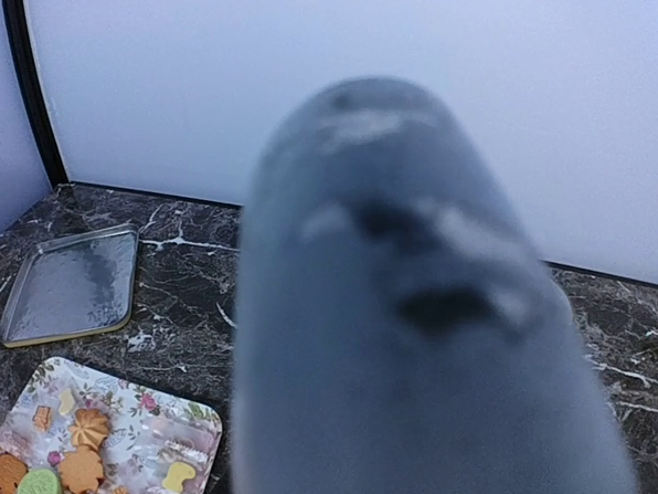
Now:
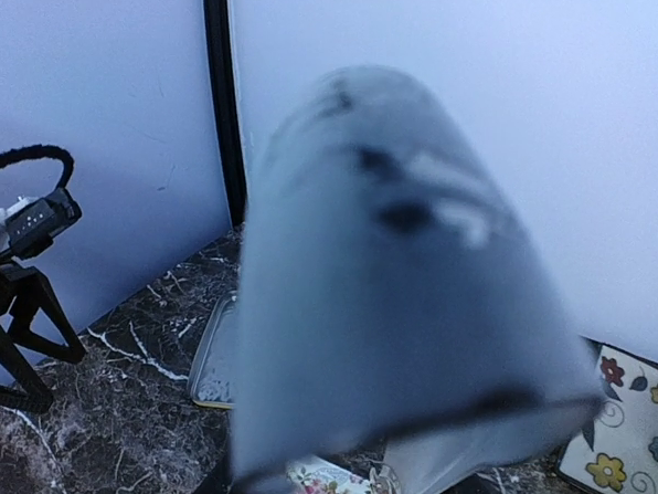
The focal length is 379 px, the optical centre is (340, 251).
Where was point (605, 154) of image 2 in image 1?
[349, 37]
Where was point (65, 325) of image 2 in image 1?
moved
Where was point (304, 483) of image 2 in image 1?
[85, 397]
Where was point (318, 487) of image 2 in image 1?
[97, 399]
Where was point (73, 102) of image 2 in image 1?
out of view
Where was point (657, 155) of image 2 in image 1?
[405, 27]
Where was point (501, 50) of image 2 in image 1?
out of view
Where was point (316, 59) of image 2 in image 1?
[90, 14]
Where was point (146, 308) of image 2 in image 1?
out of view
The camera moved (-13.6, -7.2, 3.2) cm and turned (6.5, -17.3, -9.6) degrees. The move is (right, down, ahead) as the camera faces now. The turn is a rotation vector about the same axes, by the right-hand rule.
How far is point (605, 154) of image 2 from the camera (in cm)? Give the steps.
In image 1: (349, 37)
Lens distortion: too large to triangulate
Depth ≈ 34.4 cm
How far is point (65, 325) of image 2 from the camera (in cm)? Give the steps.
In image 1: it moved, so can't triangulate
Depth ≈ 24.9 cm
